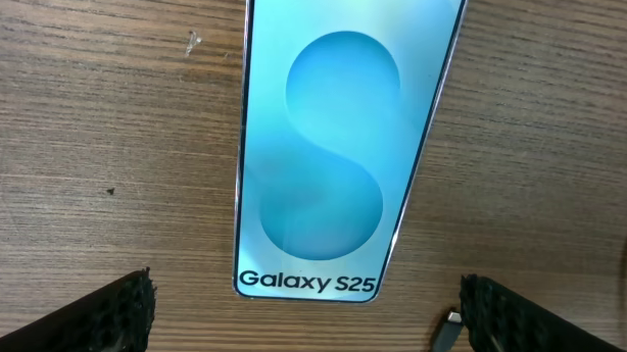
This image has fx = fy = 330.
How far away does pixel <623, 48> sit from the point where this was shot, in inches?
approximately 5.1 inches

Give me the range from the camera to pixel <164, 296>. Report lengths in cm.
approximately 16.0 centimetres

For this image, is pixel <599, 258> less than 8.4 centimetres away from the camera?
no

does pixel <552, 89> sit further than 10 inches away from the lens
no

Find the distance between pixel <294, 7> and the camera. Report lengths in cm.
approximately 10.4 centimetres

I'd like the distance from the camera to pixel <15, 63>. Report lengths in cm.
approximately 11.0 centimetres

